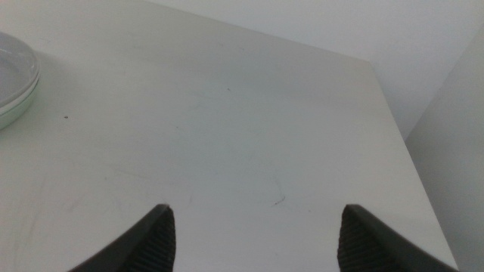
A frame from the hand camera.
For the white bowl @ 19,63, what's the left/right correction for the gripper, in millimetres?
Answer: left: 241 mm
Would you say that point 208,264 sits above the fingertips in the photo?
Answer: no
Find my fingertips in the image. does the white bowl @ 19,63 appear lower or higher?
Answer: higher
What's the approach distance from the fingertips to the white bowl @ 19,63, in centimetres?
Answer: 26.2 cm
